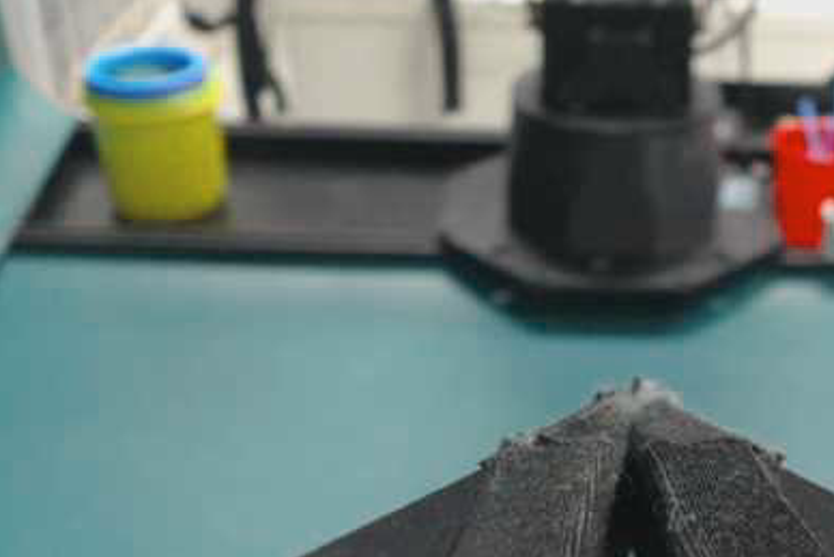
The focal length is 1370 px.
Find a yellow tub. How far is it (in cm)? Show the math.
Location: (155, 134)
Edges: (95, 135), (222, 129)
Apparent size = √((222 − 95)² + (135 − 129)²) = 127 px
True size ≈ 8.1 cm
Distance = focal length × true size / apparent size = 1370 × 8.1 / 127 = 87.4 cm
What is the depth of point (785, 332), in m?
0.796
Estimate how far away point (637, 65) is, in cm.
78.8
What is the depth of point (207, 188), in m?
0.921
